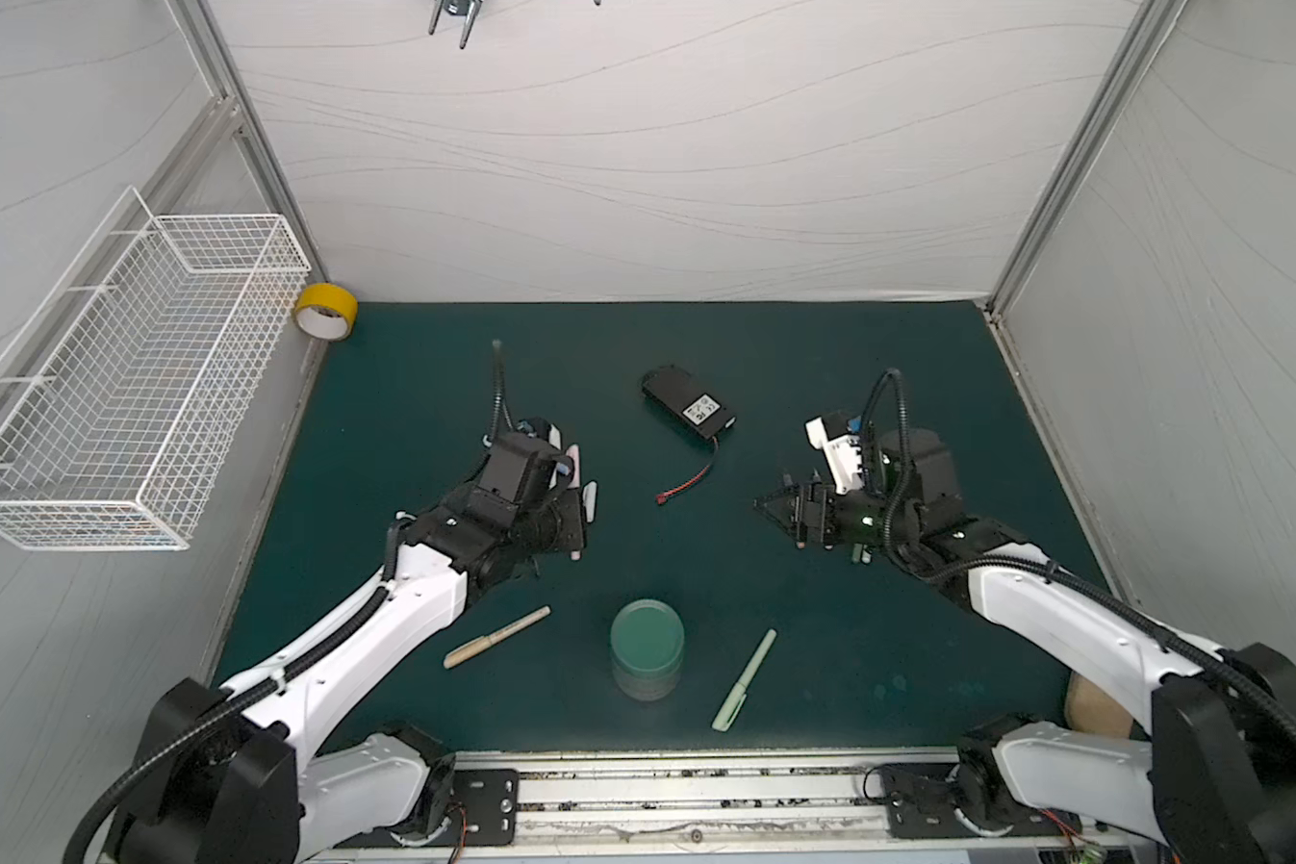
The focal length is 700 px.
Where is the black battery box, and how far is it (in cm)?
(668, 383), 110.6 cm
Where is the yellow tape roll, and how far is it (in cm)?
(323, 308), 116.4 cm
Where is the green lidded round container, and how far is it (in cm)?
(647, 637), 76.8 cm
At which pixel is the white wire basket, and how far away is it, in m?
(117, 412), 0.698 m
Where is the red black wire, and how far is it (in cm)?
(670, 492), 99.8 cm
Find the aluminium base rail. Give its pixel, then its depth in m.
(566, 800), 0.763 m
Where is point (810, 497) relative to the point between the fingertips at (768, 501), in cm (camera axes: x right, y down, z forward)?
3.1, -2.0, -8.2
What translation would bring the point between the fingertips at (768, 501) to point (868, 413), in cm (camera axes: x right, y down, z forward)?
9.0, -11.3, -9.5
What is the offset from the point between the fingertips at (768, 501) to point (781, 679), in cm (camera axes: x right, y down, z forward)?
1.4, 21.0, -1.3
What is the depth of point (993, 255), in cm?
120.2
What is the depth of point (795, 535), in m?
0.768
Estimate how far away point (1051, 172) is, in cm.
108.1
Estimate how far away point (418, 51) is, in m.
0.915
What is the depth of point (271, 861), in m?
0.423
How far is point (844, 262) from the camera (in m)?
1.215
